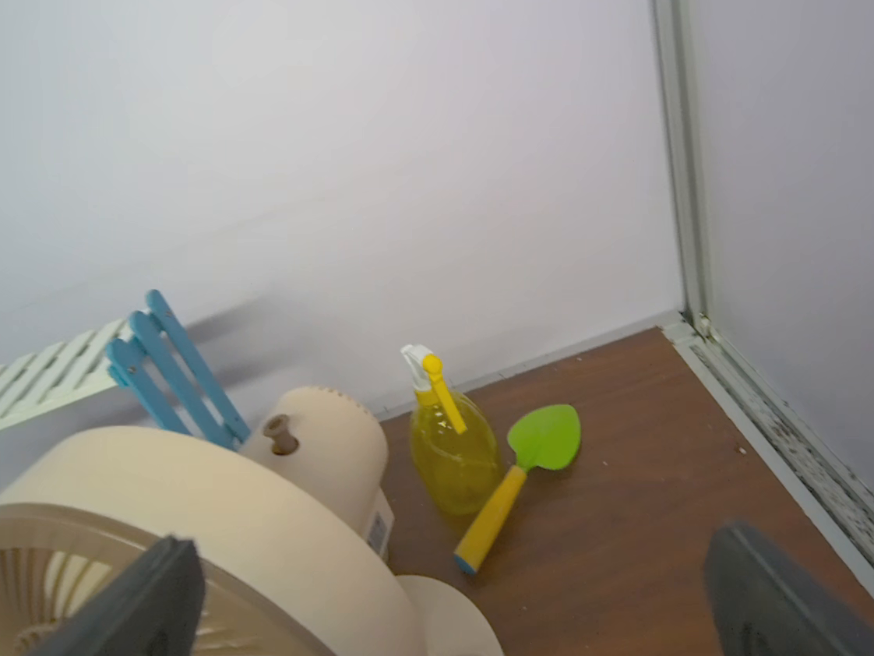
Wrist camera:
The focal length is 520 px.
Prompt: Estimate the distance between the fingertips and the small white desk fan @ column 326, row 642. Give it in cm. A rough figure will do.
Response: 14 cm

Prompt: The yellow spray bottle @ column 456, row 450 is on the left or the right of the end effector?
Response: right

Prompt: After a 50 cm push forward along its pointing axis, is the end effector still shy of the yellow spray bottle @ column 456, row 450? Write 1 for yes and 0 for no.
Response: 0

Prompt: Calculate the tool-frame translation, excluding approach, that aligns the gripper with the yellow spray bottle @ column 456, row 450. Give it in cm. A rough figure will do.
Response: 3 cm to the right, 29 cm down

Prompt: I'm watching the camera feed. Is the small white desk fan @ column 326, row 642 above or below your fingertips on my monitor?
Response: below

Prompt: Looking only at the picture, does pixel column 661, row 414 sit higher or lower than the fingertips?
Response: higher

